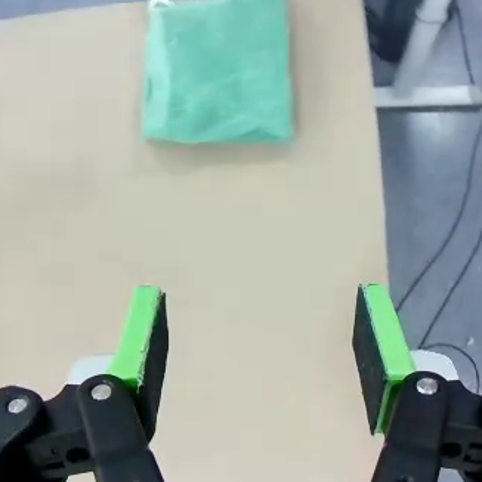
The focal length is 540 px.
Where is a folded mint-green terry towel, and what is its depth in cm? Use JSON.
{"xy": [218, 65], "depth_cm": 59.3}
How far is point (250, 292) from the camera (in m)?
0.540
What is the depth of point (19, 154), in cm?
60.9
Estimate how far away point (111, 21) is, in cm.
64.9
